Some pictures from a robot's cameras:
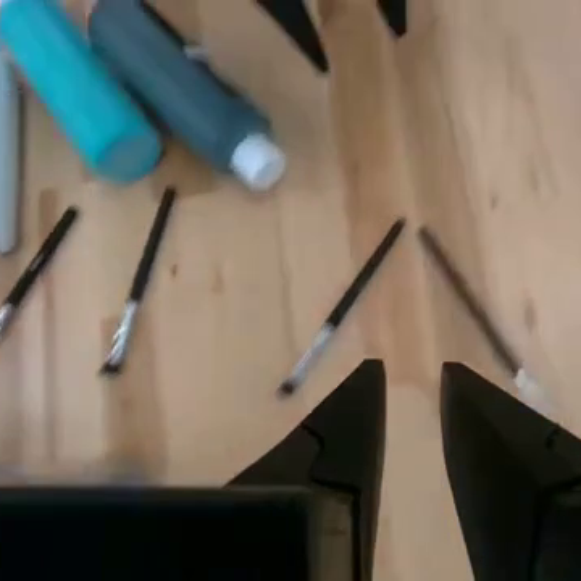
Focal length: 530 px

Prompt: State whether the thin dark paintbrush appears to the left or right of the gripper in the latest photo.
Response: Left

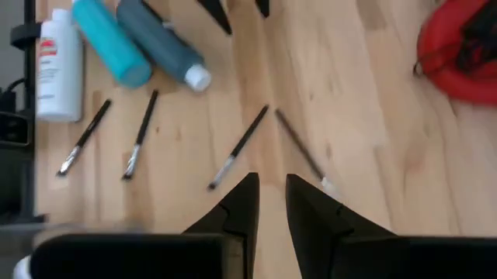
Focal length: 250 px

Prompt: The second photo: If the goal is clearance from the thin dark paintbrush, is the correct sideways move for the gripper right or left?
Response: Right

